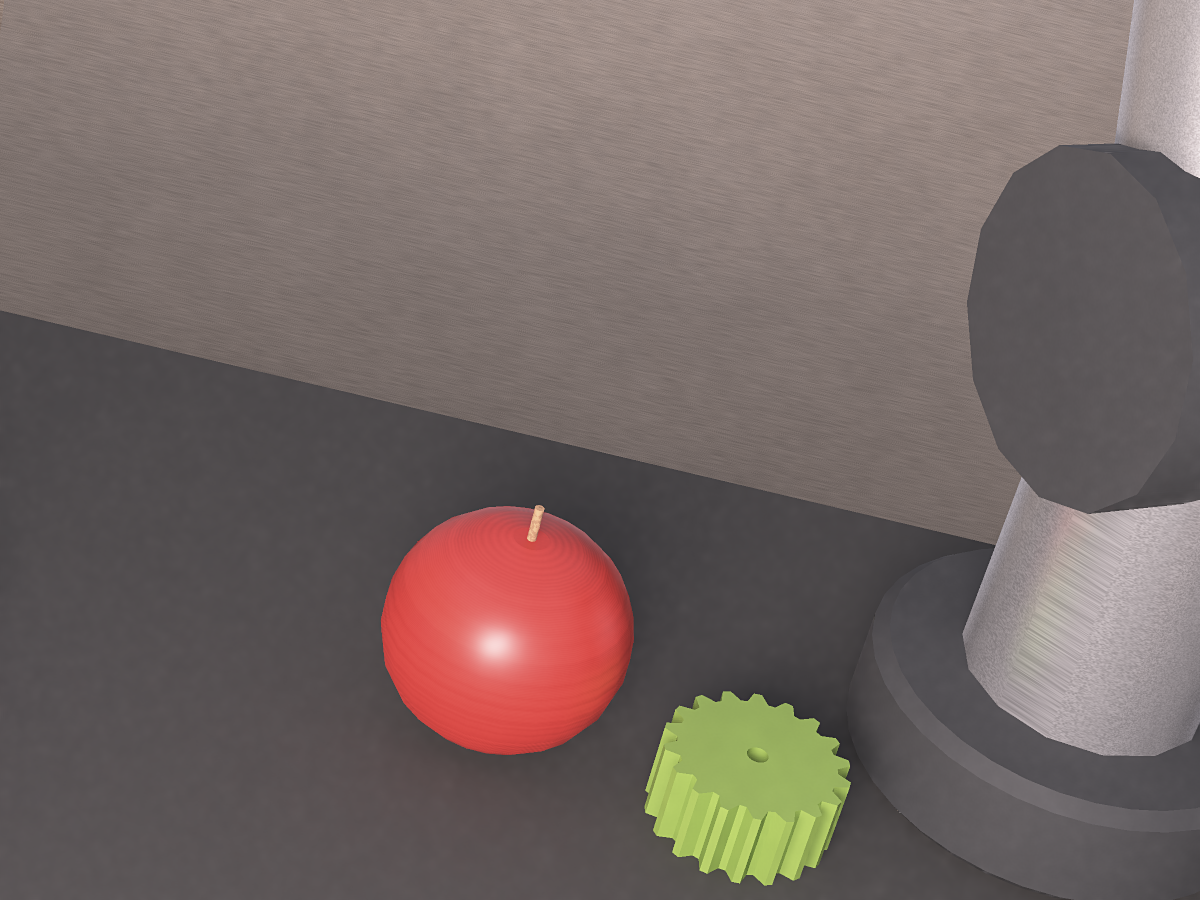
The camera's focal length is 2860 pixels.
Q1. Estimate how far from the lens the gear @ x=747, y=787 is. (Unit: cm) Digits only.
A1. 75.0

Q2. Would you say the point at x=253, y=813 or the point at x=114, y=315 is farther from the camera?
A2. point at x=114, y=315

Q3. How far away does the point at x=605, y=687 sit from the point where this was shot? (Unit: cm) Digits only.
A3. 75.2

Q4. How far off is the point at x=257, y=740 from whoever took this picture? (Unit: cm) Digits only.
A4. 75.7

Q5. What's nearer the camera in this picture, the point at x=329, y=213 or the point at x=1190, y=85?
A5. point at x=1190, y=85

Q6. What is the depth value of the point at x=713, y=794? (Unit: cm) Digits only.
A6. 74.6

